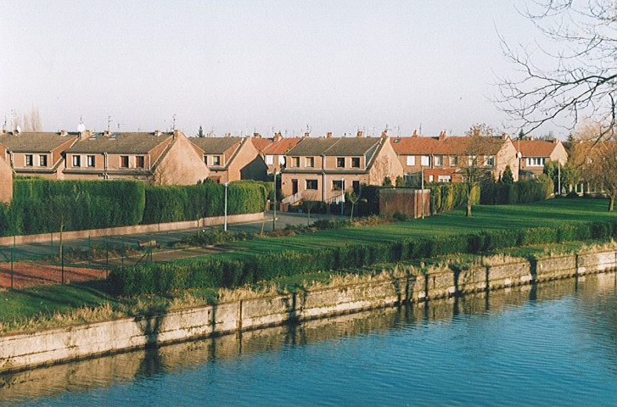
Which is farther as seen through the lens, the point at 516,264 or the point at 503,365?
the point at 516,264

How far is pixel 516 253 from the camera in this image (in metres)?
42.7

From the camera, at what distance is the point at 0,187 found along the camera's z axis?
4997 cm

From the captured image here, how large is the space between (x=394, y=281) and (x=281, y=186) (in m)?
46.5

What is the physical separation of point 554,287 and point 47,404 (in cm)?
2599

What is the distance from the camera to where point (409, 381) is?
72.7 feet

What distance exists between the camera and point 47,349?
22500 millimetres

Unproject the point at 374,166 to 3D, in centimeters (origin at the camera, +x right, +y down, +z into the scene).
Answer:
(625, -349, 7406)

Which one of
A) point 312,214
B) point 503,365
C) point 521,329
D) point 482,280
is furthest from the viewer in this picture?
point 312,214

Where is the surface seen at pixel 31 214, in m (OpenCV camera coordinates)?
(-15.50, 0.64, 43.94)

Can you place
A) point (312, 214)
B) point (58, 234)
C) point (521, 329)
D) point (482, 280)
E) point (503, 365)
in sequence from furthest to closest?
point (312, 214), point (58, 234), point (482, 280), point (521, 329), point (503, 365)

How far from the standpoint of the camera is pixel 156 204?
52.3m

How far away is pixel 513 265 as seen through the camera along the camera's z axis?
3831 cm

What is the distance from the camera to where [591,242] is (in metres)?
48.4

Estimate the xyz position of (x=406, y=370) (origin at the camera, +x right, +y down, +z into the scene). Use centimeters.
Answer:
(289, 496, 2322)

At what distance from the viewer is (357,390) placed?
2142 cm

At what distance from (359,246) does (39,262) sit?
1450 centimetres

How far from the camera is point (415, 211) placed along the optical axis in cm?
6156

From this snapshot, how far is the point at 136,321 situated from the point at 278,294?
6.13 m

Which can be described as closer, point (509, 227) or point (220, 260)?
point (220, 260)

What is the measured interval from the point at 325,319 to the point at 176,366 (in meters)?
8.02

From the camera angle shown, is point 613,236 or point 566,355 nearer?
point 566,355

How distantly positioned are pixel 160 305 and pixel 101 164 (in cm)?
4788
